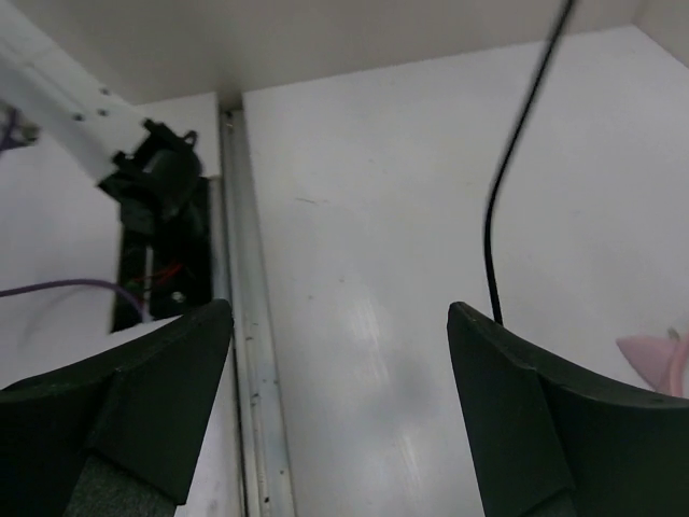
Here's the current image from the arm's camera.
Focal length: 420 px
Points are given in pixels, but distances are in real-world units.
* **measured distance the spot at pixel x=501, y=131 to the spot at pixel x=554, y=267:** 23.0cm
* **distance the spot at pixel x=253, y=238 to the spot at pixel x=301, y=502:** 29.3cm
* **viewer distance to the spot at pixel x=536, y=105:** 62.5cm
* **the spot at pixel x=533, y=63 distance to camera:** 68.7cm
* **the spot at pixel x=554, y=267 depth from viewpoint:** 46.3cm
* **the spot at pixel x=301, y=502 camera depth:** 34.8cm
